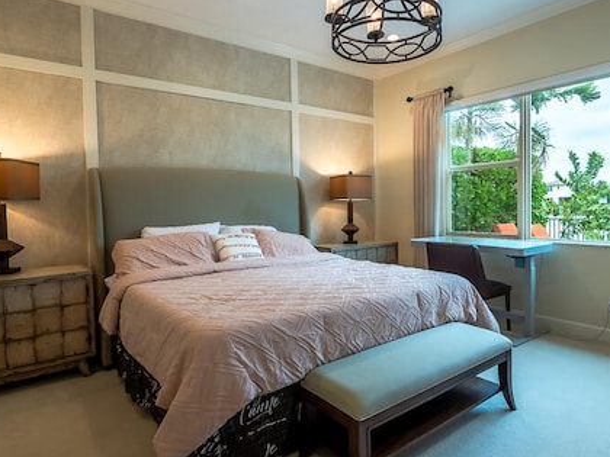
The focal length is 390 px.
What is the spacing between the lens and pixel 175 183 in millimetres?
3520

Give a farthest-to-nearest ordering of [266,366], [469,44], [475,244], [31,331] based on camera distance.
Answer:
[469,44] > [475,244] > [31,331] > [266,366]

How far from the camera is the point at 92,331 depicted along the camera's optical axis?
115 inches

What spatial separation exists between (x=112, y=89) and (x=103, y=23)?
53 centimetres

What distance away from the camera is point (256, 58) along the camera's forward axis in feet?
13.3

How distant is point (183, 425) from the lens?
1.50 metres

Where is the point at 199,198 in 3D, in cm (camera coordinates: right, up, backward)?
(-94, 28, -363)

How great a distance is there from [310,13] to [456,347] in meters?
3.04

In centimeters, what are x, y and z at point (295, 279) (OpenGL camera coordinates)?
(-5, -32, -251)

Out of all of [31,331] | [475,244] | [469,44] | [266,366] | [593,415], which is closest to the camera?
[266,366]

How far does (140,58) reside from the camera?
348 centimetres

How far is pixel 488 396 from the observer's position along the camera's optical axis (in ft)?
6.60

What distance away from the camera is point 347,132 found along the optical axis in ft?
15.7

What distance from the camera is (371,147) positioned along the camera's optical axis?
5035 millimetres

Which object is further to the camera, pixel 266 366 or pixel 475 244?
pixel 475 244

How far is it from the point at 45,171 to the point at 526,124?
4.17 meters

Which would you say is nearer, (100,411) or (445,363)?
(445,363)

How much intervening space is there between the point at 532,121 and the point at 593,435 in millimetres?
2812

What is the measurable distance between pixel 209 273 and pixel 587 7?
12.1ft

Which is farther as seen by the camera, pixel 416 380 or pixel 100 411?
pixel 100 411

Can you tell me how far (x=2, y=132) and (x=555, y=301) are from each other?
468 centimetres

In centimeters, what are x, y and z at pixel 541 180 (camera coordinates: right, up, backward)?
(227, 46, -359)

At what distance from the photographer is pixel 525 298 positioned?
333 cm
